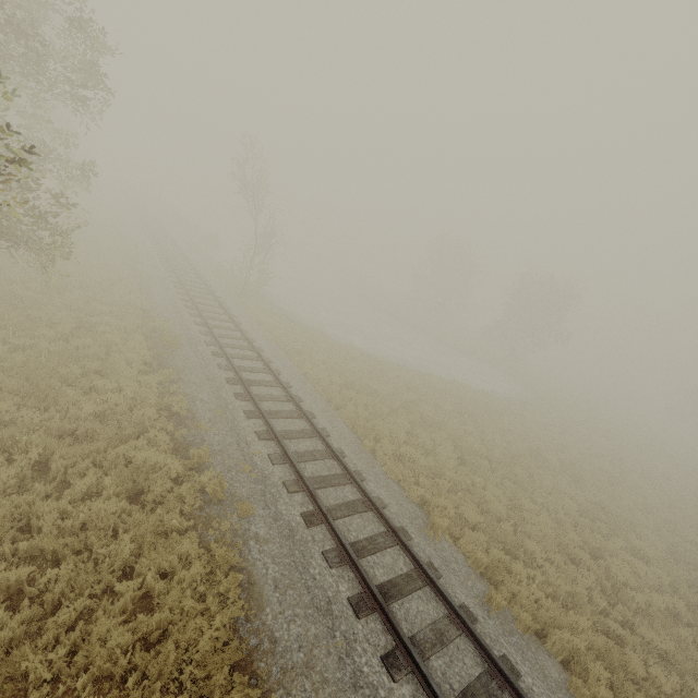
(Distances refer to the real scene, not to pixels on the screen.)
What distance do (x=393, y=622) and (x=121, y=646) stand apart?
421cm

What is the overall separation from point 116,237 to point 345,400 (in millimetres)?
22331

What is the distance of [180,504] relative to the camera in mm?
7434

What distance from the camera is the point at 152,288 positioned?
18000 mm

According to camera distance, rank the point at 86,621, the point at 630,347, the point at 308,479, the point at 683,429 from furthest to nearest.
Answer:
the point at 630,347 → the point at 683,429 → the point at 308,479 → the point at 86,621

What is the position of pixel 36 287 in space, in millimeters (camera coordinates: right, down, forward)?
(-12241, -2414, 13672)

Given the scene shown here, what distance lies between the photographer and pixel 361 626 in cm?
607

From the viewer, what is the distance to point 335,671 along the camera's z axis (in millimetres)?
5438

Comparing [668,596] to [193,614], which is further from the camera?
[668,596]

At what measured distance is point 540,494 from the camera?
46.6 feet

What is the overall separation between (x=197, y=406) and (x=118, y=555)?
471 centimetres

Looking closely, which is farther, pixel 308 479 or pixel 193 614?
pixel 308 479

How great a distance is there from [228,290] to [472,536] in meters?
19.4

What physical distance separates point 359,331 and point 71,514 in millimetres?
24995

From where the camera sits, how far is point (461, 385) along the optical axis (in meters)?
24.2

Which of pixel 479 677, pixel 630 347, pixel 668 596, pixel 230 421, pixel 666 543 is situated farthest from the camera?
pixel 630 347

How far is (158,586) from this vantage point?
228 inches

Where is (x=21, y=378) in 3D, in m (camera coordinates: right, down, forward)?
(-8.33, 0.76, 8.87)

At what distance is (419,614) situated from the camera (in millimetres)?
6715

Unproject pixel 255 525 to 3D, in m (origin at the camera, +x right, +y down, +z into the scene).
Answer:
(-1.96, 3.70, 7.33)

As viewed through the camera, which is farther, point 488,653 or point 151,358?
point 151,358
